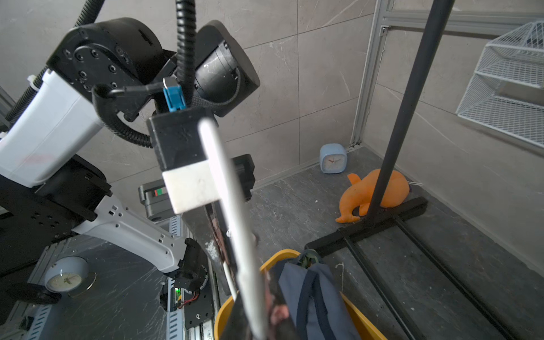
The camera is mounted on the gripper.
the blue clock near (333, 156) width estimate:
94 millimeters
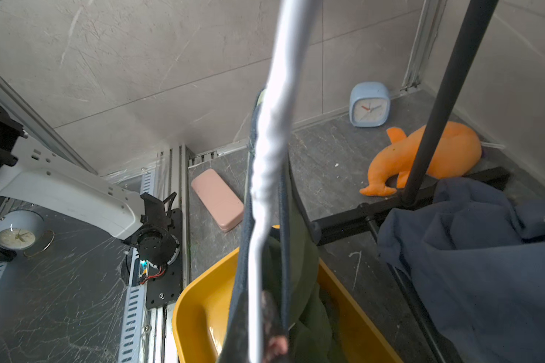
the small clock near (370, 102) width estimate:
92 millimeters
